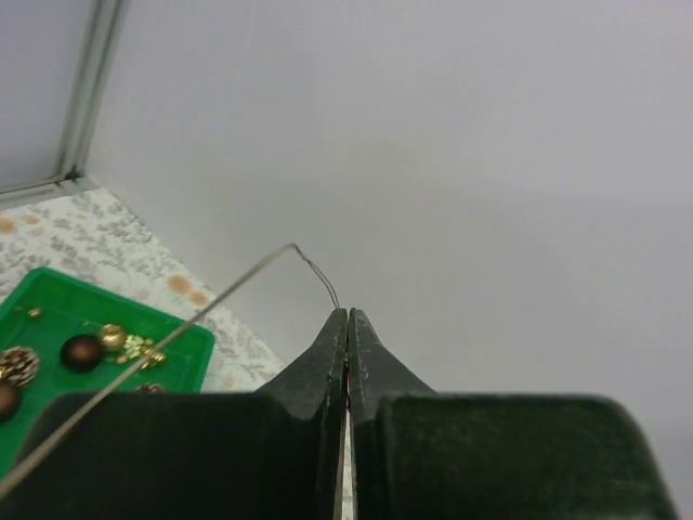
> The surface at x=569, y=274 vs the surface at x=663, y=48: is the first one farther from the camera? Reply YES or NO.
YES
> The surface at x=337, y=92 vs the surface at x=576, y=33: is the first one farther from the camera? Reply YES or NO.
YES
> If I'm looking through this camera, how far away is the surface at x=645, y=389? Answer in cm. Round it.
51
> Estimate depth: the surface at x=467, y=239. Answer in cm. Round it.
53
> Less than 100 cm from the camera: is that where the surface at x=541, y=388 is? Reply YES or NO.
YES
